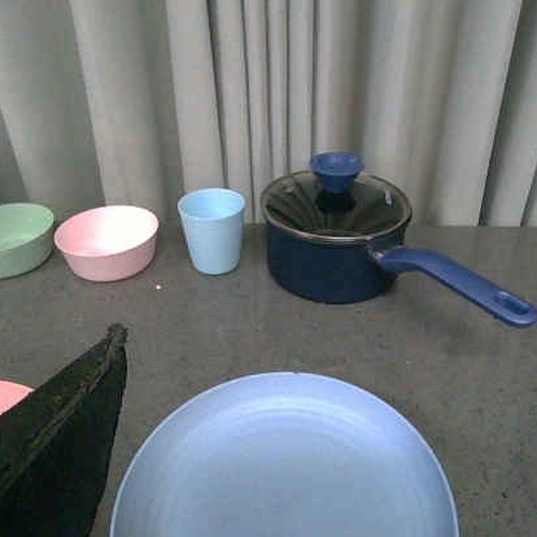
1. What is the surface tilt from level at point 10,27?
86 deg
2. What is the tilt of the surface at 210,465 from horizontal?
14 deg
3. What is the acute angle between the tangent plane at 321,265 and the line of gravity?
7 deg
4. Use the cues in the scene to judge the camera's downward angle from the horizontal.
33 deg
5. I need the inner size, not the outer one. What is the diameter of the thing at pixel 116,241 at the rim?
0.11 m
